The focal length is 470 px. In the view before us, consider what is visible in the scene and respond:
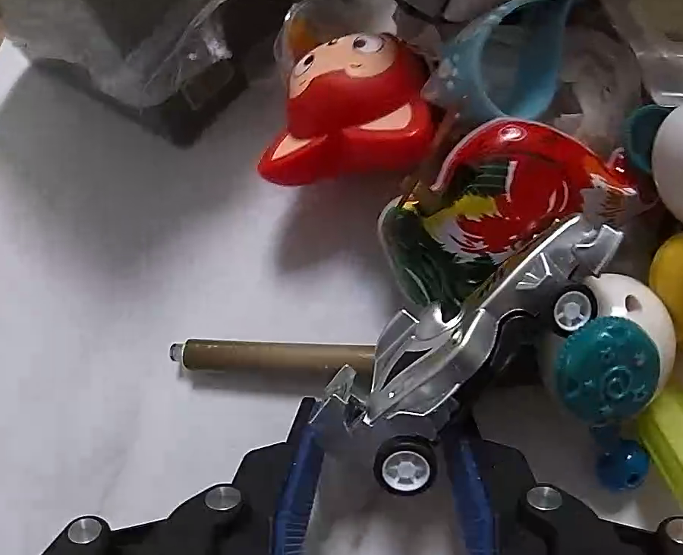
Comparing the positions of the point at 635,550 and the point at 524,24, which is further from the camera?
the point at 524,24

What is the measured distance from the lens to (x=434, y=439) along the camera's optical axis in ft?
0.328

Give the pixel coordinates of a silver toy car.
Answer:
(482, 331)

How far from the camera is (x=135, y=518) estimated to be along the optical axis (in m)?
0.131

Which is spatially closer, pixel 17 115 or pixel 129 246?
pixel 129 246

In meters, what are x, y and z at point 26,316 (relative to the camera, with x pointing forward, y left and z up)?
(0.174, 0.142, -0.015)

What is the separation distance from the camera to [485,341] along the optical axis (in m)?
0.095

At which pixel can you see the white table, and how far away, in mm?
[118, 263], 174 mm

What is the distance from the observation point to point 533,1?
11.8 cm

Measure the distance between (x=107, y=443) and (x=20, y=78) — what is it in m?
0.295

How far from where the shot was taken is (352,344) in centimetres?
14.2

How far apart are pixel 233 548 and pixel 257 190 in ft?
0.431

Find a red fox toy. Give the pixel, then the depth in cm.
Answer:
[353, 118], 12.7 cm

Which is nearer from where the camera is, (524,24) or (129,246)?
(524,24)

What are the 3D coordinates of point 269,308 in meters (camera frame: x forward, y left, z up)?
(0.152, 0.024, -0.010)

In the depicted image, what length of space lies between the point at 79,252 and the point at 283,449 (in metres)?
0.141

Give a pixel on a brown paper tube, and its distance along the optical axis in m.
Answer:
(277, 355), 0.134 m

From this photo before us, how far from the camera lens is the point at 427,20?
121 mm

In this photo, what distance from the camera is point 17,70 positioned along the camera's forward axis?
0.280 meters

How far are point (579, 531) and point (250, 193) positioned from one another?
152mm

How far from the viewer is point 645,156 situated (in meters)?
0.095
